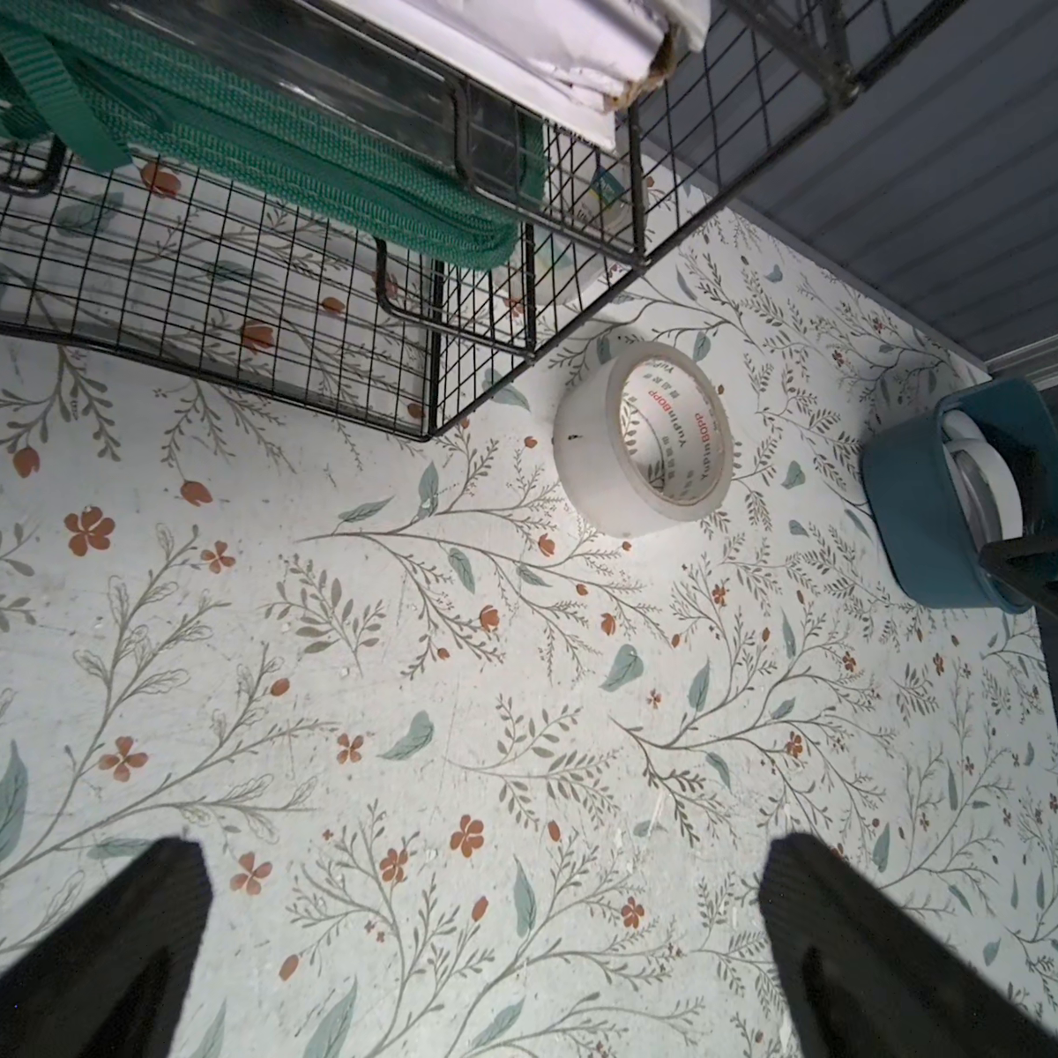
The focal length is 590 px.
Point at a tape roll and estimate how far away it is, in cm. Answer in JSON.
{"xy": [639, 420], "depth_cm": 37.7}
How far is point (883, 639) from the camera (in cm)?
46.2
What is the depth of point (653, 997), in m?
0.298
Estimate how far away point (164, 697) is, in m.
0.222
